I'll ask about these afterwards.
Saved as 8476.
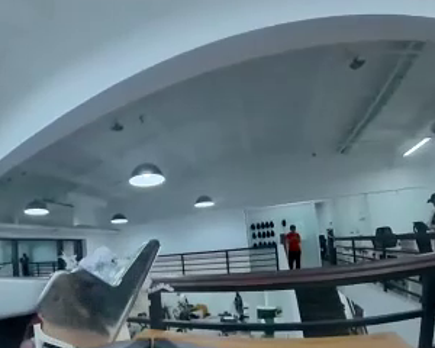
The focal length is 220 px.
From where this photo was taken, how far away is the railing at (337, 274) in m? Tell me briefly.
Looking through the camera, the railing at (337, 274) is about 0.80 m away.
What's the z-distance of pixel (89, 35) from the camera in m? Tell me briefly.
In camera coordinates, pixel (89, 35) has a depth of 1.50 m.
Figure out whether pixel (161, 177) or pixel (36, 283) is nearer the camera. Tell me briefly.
In the depth comparison of pixel (36, 283) and pixel (161, 177), the closer one is pixel (36, 283).
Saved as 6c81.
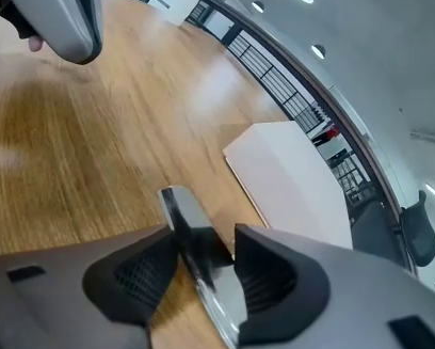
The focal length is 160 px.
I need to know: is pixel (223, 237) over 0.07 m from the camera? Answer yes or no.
yes
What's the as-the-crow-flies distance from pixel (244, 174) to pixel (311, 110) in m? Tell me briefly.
The Euclidean distance from pixel (244, 174) to pixel (311, 110) measures 6.25 m.
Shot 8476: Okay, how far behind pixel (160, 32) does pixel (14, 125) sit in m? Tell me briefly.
The depth of pixel (14, 125) exceeds that of pixel (160, 32) by 0.22 m.
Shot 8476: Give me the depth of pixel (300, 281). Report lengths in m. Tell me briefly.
The distance from the camera to pixel (300, 281) is 0.81 m.
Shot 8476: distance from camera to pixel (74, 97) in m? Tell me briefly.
The distance between the lens and pixel (74, 97) is 1.32 m.
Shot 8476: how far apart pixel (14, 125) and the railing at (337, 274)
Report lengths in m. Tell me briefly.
The direct distance between pixel (14, 125) and the railing at (337, 274) works out to 2.58 m.
